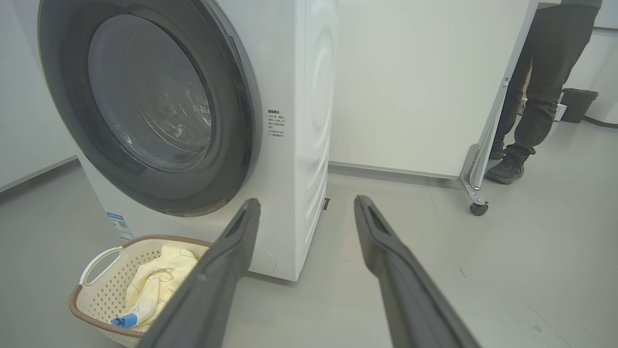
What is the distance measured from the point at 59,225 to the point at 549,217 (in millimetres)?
1847

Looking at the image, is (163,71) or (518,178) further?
(518,178)

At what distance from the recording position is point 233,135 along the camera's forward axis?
16.07 inches

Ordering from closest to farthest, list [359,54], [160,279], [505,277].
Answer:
[160,279]
[505,277]
[359,54]

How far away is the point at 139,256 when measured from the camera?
23.14 inches

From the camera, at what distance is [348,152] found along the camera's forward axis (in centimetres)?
109.3

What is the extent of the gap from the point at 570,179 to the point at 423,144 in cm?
91.5

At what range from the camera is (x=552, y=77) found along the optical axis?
38.08 inches

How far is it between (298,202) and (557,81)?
1.25 metres

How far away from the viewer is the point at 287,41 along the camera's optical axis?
0.35 m

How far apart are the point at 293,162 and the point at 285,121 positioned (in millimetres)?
77

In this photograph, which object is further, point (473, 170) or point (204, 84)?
point (473, 170)

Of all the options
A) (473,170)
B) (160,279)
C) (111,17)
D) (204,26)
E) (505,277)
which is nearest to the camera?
(204,26)

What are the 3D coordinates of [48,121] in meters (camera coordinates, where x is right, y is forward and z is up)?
(-1.161, 1.028, 0.230)

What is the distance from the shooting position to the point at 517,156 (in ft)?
3.83

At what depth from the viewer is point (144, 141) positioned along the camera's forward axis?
550 mm

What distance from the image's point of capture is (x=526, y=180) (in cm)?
117.6

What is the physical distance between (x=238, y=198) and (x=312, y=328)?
13.32 inches

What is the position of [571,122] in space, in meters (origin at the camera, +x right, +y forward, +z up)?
(2.484, 2.146, 0.470)

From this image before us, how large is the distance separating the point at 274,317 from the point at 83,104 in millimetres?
628

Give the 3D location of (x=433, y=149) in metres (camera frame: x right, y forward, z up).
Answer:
(0.535, 1.018, 0.097)

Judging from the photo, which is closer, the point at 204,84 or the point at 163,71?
the point at 204,84

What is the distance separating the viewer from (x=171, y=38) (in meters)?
0.38
